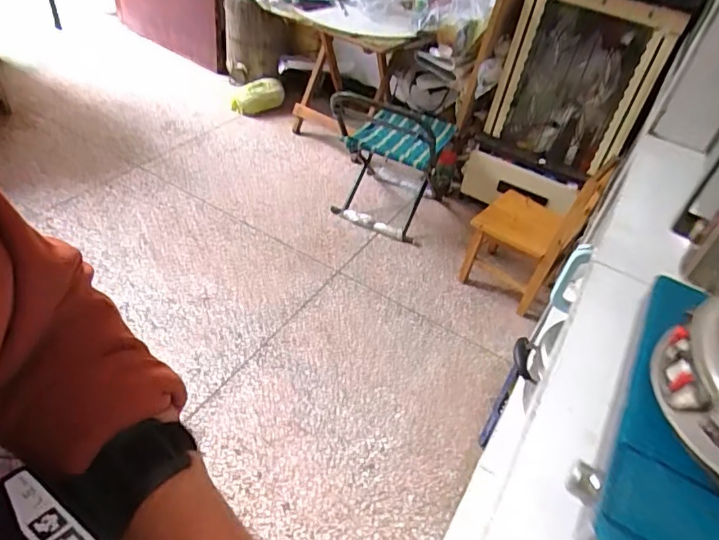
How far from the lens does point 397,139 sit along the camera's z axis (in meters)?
2.07

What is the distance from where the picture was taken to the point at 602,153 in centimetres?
208.1

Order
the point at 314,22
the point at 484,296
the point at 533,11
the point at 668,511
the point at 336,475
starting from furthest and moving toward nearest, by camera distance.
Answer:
the point at 314,22 → the point at 484,296 → the point at 533,11 → the point at 336,475 → the point at 668,511

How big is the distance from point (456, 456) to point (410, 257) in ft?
2.89

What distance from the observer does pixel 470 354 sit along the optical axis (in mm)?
1803

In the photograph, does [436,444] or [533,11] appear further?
[533,11]

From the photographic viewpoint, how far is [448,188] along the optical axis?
252.8cm

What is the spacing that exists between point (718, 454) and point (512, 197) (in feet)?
5.45

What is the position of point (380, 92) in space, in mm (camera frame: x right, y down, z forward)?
(102, -869, 2608)

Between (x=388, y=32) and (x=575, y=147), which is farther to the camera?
(x=388, y=32)

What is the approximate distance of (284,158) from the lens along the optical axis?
271.2 cm

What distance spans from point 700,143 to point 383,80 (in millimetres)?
1643

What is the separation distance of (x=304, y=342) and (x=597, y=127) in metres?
1.35

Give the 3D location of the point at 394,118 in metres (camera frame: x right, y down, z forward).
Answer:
(0.134, -0.579, 2.045)

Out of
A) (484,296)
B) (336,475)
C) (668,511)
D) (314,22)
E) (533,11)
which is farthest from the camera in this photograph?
(314,22)

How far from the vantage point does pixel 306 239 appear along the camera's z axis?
88.51 inches

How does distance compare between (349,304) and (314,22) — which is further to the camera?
(314,22)

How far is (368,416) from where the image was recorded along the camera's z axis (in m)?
1.57

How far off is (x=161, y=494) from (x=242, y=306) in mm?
1602

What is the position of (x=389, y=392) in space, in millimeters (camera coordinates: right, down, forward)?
(94, 377, 1651)

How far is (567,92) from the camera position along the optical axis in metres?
1.97

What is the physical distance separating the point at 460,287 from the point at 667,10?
3.699 feet

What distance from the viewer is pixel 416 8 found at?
89.88 inches
